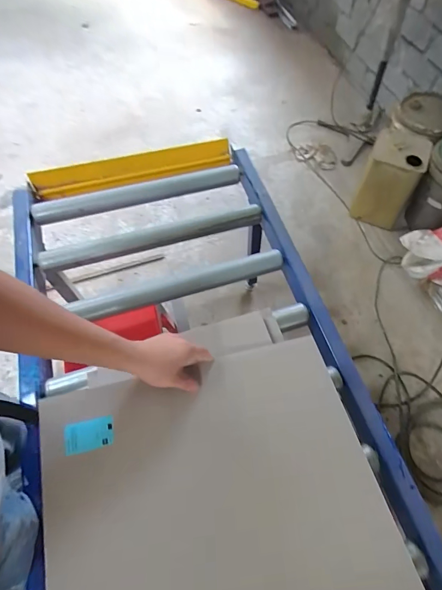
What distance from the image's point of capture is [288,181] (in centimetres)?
185.6

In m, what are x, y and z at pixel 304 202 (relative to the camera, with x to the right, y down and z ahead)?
(0.463, -0.498, 1.805)

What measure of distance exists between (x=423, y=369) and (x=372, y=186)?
81.2 centimetres

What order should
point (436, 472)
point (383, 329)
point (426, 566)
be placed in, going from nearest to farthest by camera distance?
point (426, 566), point (436, 472), point (383, 329)

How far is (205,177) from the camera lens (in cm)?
103.7

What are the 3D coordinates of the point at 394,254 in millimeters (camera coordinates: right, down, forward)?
(827, -193, 1519)

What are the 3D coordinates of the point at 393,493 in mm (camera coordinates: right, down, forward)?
(340, 386, 624)

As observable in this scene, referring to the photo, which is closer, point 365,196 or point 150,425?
point 150,425

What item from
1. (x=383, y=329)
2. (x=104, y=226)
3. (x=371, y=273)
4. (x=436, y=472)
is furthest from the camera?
(x=104, y=226)

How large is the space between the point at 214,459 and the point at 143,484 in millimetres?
98

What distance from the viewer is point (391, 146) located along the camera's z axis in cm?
140.4

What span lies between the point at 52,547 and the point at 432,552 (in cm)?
62.5

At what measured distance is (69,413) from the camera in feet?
1.670

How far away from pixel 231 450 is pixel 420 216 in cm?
155.6

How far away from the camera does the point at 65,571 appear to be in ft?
1.367

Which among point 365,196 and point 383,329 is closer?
point 383,329

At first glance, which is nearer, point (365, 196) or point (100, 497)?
point (100, 497)

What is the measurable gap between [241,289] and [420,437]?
89.6 cm

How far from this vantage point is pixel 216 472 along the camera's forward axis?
47.8 centimetres

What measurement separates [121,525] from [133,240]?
0.670m

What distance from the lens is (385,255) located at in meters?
1.538

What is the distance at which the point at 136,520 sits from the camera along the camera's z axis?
45.1 cm

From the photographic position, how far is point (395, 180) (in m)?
1.381
